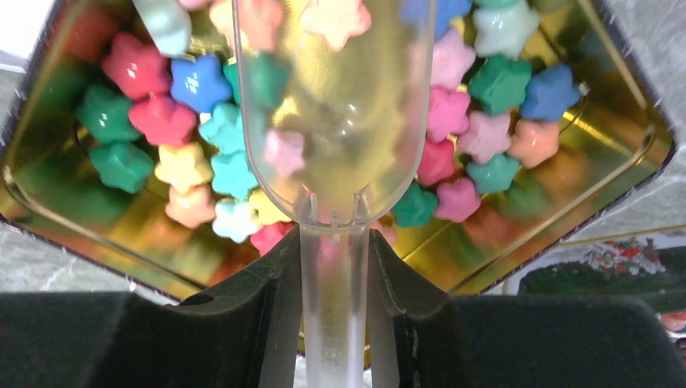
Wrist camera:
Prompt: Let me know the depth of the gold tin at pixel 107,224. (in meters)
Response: 0.137 m

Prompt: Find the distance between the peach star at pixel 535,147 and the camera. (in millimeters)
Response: 157 mm

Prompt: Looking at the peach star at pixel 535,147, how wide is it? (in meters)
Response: 0.021 m

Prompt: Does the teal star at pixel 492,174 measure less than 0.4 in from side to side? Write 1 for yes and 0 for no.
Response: 0

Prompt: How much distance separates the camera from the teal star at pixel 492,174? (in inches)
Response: 6.4 in

